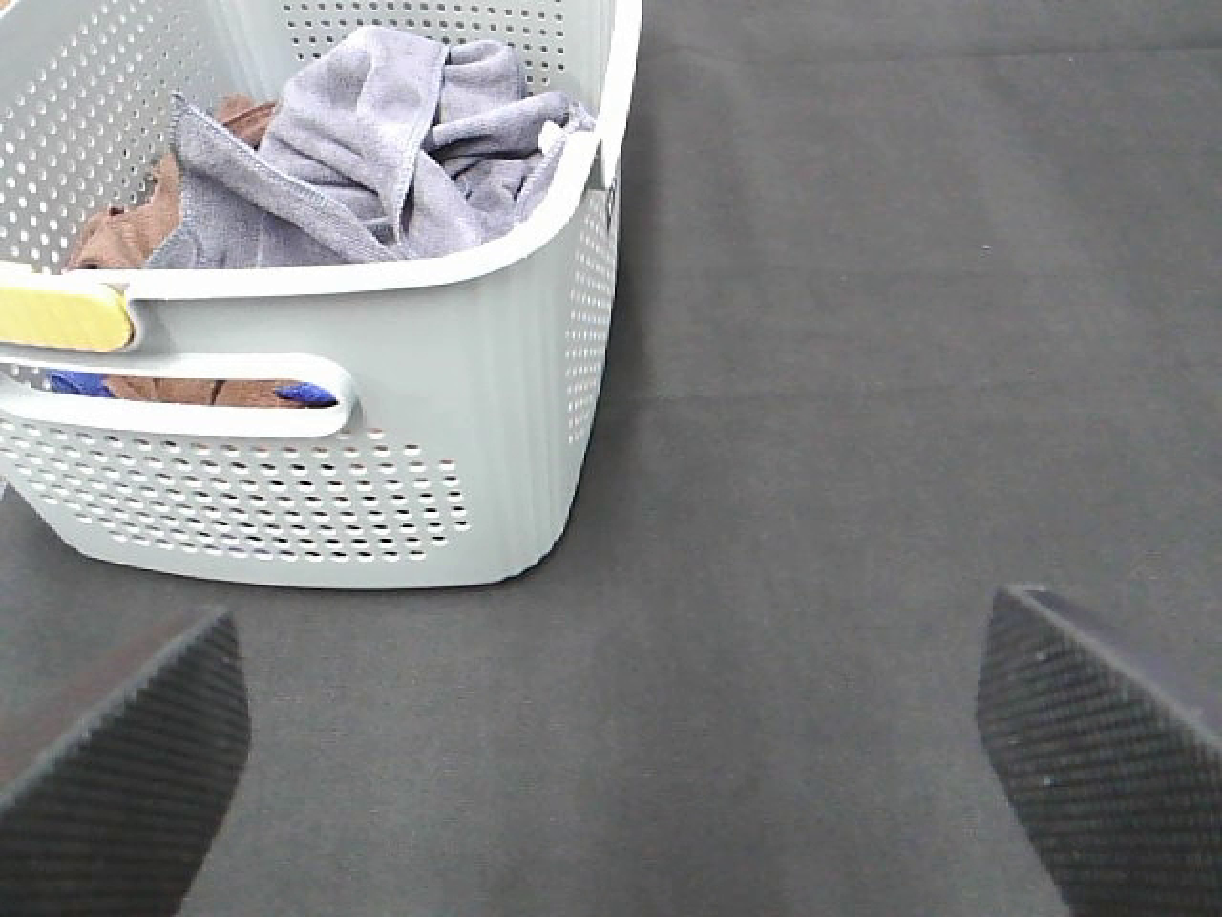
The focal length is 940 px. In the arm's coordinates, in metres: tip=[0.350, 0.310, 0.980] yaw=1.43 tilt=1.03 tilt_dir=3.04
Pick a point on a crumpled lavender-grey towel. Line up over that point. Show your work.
Crumpled lavender-grey towel: pixel (382, 146)
Spot straight below the gripper: below the image
Offset right in the image ≈ -0.115 m
Offset up in the image ≈ 0.339 m
Image right, in the arm's axes = (cos(yaw), sin(yaw)) = (cos(1.43), sin(1.43)) = (0.140, 0.990)
Image up, in the arm's axes = (-sin(yaw), cos(yaw)) = (-0.990, 0.140)
Move = offset right × image right + offset up × image up = -0.115 × (0.140, 0.990) + 0.339 × (-0.990, 0.140) = (-0.352, -0.066) m
Goal = tip + move = (0.350, 0.310) + (-0.352, -0.066) = (-0.002, 0.244) m
Distance to move = √((-0.352)² + (-0.066)²) = 0.358 m
Already lined up (within 0.02 m)? 0.358 ≥ 0.02, so no
